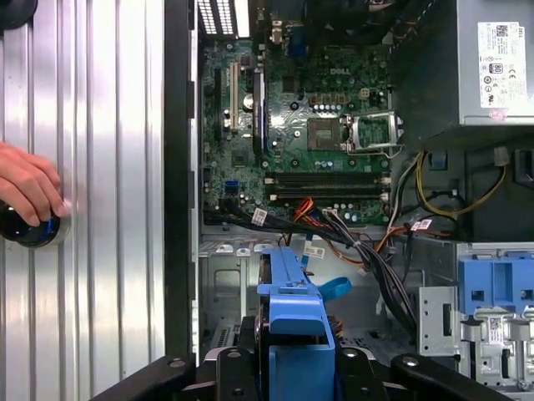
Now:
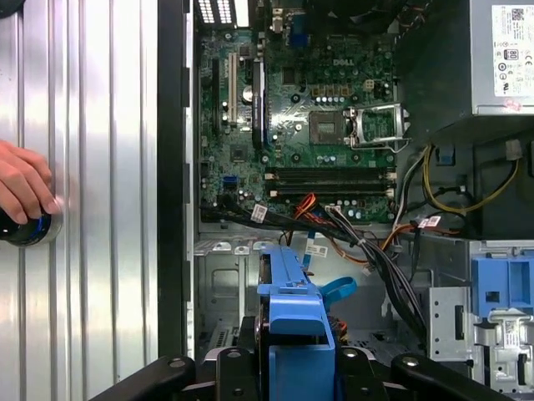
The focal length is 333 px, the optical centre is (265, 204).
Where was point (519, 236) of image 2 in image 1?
[506, 238]
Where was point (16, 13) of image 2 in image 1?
[26, 24]
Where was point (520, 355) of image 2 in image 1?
[503, 350]
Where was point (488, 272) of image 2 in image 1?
[474, 273]
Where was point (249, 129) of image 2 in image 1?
[250, 135]
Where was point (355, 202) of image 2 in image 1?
[352, 206]
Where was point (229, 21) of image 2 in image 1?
[230, 32]
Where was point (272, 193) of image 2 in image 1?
[272, 197]
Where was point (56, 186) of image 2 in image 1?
[64, 190]
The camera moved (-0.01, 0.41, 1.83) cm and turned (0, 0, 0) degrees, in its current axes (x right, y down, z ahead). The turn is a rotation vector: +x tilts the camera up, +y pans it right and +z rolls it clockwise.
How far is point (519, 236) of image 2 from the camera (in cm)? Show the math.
Same point in image 1: (506, 238)
Lens distortion: small
Corrected for the turn = (506, 238) rotated by (0, 0, 0) degrees = (506, 238)
Shift in x = 506 - 519 = -13 px
Pixels from centre = 506 - 265 = 241 px
Depth = (focal length * move right - pixels from centre * move ahead) / shift = (333 * (-0.01) - 241 * 1.83) / (-13) = (-3.33 - 441.03) / (-13) = -444.36 / (-13) = 34.2 cm
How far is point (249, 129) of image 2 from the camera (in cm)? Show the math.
Same point in image 1: (250, 135)
Lens distortion: small
Corrected for the turn = (250, 135) rotated by (0, 0, 0) degrees = (250, 135)
Shift in y = 135 - 129 = 6 px, too small to triangulate
Depth: about 41.4 cm
